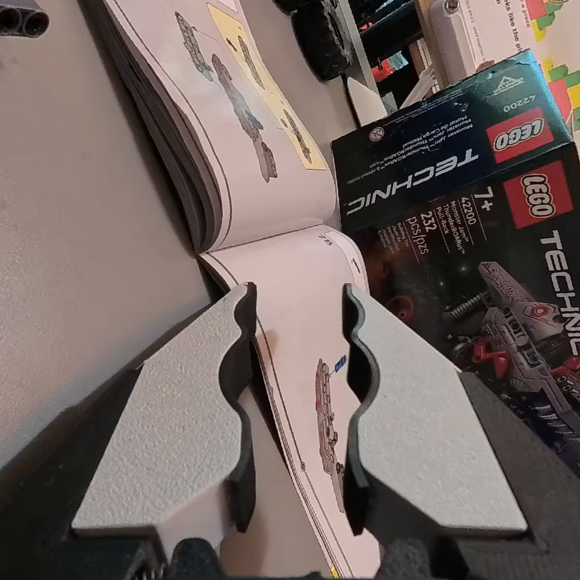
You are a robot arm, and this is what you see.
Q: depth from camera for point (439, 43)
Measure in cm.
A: Approximately 35.3cm
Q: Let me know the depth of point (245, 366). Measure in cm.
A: Approximately 10.9cm
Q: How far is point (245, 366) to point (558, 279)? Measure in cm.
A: Approximately 22.8cm
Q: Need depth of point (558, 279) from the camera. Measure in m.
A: Approximately 0.250m
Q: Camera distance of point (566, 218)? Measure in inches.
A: Approximately 9.4in
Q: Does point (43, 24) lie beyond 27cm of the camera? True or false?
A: False
